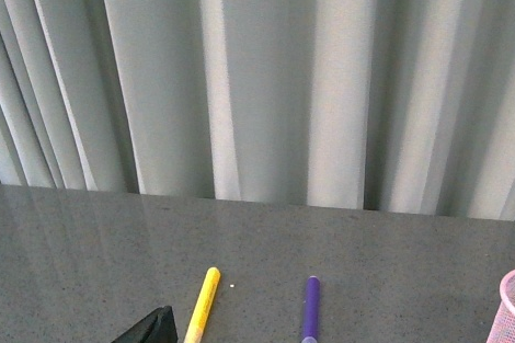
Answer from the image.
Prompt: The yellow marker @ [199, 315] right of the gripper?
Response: no

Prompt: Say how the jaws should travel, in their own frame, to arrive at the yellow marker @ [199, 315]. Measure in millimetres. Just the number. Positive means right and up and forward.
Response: -118, -224, 266

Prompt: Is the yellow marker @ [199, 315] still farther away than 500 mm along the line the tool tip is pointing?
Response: no

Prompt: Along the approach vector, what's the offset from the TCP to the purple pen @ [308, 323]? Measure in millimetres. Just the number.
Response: 262

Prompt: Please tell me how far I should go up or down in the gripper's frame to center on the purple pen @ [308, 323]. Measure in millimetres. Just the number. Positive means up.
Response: -232

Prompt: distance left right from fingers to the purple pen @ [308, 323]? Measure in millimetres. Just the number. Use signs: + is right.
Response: -8

